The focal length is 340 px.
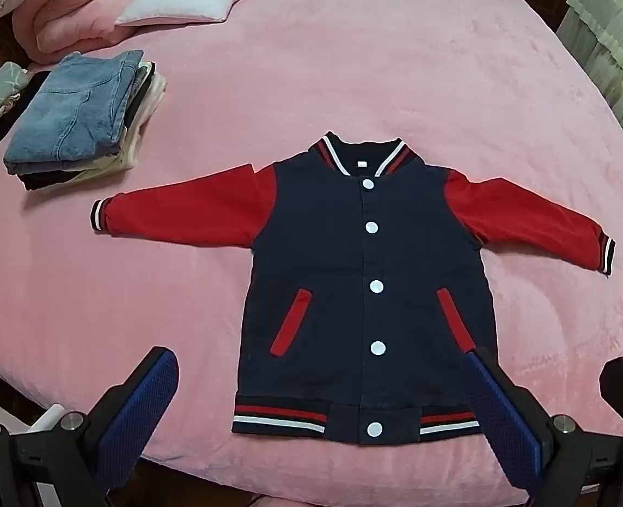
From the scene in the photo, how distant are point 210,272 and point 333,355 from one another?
0.20 metres

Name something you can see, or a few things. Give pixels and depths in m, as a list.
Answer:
- bed [426, 66]: 0.633 m
- jacket [366, 290]: 0.405 m

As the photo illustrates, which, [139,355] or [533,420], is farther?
[139,355]

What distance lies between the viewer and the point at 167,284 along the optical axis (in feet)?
1.42

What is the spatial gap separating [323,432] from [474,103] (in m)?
0.63

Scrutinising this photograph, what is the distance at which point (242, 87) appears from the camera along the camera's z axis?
0.62 meters

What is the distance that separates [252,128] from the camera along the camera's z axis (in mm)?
559

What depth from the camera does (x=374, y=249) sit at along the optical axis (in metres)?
0.43

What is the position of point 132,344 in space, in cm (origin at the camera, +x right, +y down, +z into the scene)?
(-24.1, 12.2, 39.5)

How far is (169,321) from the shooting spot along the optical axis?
40.8 centimetres

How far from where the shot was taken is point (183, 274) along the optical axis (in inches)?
17.21

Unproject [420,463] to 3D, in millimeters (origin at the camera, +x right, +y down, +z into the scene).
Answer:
(124, 241, 317)

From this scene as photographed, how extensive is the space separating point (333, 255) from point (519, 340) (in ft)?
0.89

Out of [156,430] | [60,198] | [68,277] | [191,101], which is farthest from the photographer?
[191,101]

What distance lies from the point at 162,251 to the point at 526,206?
54.9cm

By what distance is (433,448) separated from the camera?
321 mm

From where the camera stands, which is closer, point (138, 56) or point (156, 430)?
point (156, 430)

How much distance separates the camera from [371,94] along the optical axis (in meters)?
0.59
